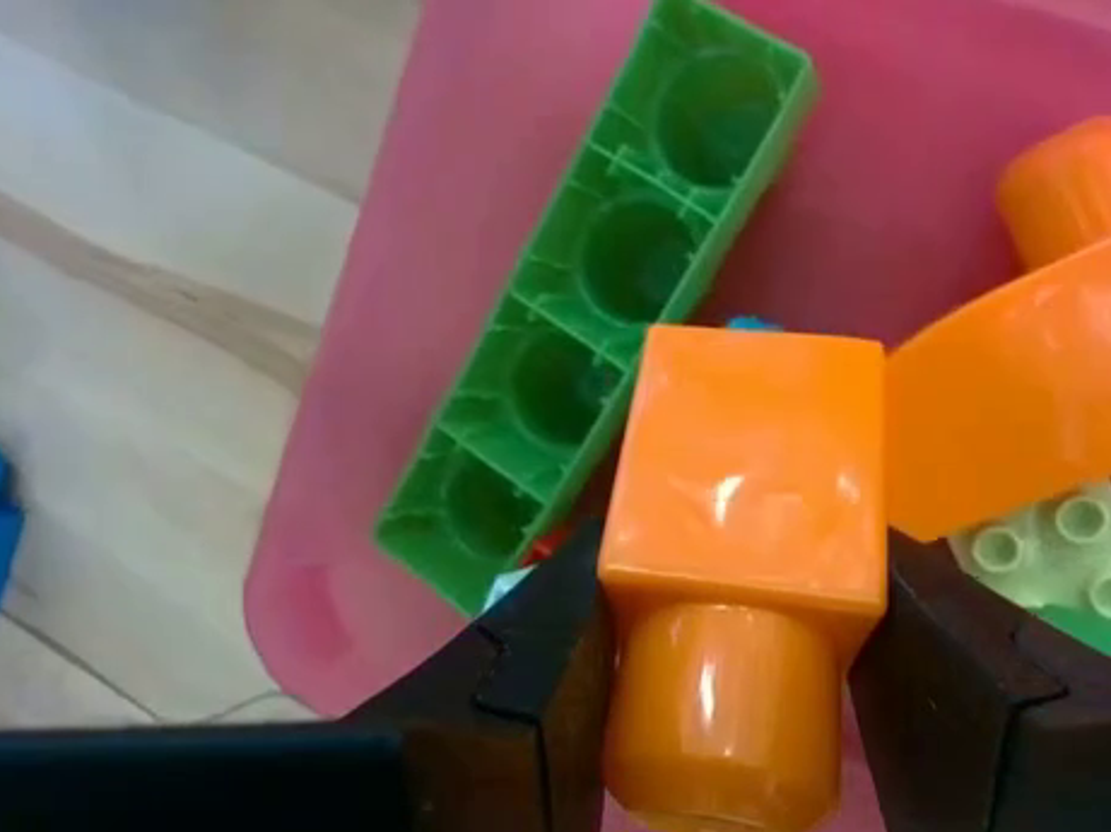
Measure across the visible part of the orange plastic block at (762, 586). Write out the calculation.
Physical size ~ 3.0 cm
Edges: (603, 586), (883, 586)
Apparent size = 883 - 603 = 280 px
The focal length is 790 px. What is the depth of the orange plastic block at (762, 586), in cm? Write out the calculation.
Distance = focal length * physical size / apparent size = 790 * 3.0 / 280 = 8.5 cm
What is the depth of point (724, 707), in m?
0.08
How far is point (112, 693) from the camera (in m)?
0.25
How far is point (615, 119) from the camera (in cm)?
14.7
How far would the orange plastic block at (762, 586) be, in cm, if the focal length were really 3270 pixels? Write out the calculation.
Distance = focal length * physical size / apparent size = 3270 * 3.0 / 280 = 35.0 cm
